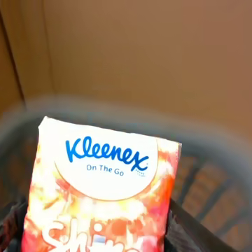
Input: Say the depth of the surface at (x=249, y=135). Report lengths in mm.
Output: 521 mm from the camera.
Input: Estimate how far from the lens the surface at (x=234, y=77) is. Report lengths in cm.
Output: Close to 44.7 cm.
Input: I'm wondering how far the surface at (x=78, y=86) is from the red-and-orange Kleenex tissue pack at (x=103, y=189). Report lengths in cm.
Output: Best guess: 50.8 cm.
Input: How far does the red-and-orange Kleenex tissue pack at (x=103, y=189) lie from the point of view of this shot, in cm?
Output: Its depth is about 7.6 cm.
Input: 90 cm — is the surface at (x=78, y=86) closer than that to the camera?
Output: yes
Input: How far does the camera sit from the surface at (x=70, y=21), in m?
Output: I'd say 0.450 m.
